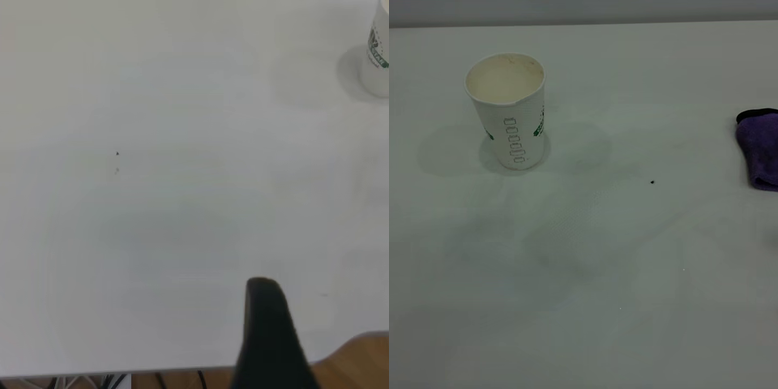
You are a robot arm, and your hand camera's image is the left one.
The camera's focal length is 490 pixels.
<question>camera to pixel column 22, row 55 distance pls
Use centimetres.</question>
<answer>61.2</answer>
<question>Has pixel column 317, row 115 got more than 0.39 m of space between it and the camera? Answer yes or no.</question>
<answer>yes</answer>
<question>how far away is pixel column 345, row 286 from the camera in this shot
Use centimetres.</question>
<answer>48.4</answer>
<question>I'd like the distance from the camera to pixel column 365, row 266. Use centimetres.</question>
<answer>49.3</answer>
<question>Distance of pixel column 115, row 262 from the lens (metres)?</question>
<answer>0.493</answer>
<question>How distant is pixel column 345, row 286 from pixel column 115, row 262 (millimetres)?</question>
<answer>225</answer>
